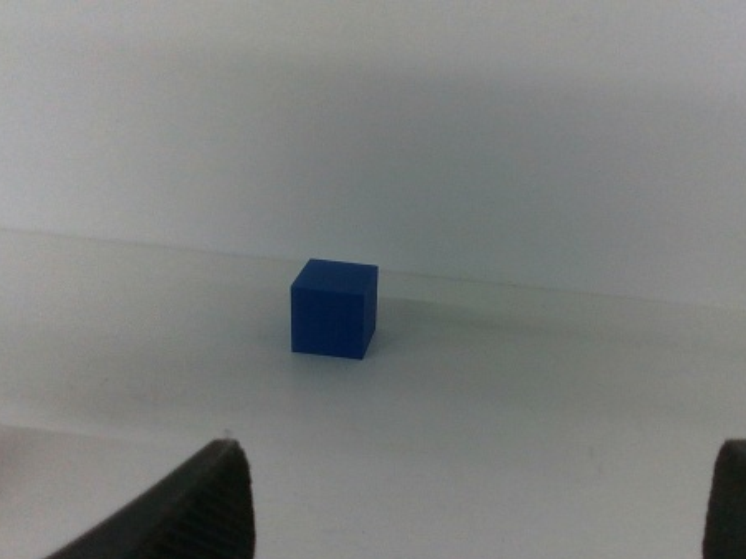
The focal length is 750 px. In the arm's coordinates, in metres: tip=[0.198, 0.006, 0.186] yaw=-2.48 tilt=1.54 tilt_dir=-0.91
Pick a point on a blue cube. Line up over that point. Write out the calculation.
Blue cube: pixel (334, 310)
Spot straight below the gripper: below the image
Error right in the image ≈ -0.072 m
Error up in the image ≈ 0.363 m
Image right, in the arm's axes = (cos(yaw), sin(yaw)) = (cos(-2.48), sin(-2.48)) = (-0.789, -0.614)
Image up, in the arm's axes = (-sin(yaw), cos(yaw)) = (0.614, -0.789)
Move = error right × image right + error up × image up = -0.072 × (-0.789, -0.614) + 0.363 × (0.614, -0.789) = (0.280, -0.242) m
New position = tip + move = (0.198, 0.006) + (0.280, -0.242) = (0.478, -0.236) m
Distance to move = √(0.280² + (-0.242)²) = 0.370 m
Lined up before moving (within 0.02 m)? 0.370 ≥ 0.02, so no
